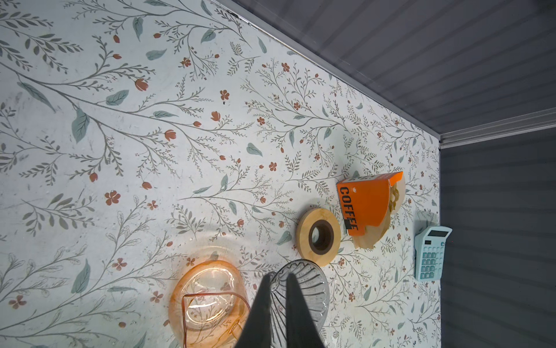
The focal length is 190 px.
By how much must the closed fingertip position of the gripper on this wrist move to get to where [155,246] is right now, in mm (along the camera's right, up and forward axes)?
(-168, -42, 174)

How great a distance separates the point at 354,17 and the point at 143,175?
44.7 centimetres

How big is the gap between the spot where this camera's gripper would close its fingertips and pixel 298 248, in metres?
0.270

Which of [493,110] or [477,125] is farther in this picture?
[477,125]

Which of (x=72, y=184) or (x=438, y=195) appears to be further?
(x=438, y=195)

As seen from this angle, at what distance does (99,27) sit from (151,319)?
0.371 metres

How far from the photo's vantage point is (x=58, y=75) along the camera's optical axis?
23.8cm

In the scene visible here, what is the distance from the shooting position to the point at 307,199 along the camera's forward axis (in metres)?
0.393

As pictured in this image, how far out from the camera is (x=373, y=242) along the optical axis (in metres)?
0.384

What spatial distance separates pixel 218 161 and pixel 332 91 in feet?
1.005

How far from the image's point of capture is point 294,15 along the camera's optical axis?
0.390 meters

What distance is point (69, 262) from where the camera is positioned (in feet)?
0.748

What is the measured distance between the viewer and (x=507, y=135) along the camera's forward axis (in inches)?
23.16

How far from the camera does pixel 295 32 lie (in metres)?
0.425

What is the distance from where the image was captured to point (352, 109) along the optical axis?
1.576 feet

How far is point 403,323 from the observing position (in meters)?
0.491

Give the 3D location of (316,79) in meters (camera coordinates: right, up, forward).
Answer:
(0.086, 0.197, 0.435)

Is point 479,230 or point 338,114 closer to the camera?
point 338,114

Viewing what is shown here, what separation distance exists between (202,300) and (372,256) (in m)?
0.380

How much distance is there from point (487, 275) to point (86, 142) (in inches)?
37.49

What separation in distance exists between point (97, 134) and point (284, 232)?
307mm

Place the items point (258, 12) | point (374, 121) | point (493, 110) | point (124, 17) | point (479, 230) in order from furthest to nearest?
point (479, 230) → point (493, 110) → point (374, 121) → point (258, 12) → point (124, 17)

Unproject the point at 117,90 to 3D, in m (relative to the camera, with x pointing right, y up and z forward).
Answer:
(-0.218, 0.106, 0.265)

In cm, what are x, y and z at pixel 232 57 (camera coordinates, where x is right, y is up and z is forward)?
(-8.2, 19.4, 34.6)

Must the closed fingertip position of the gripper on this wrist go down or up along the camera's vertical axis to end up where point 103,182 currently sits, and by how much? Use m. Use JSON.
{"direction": "up", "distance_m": 0.041}

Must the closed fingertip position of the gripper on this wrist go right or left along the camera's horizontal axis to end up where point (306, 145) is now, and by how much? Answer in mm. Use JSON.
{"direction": "right", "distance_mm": 59}

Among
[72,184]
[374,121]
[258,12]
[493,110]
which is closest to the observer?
[72,184]
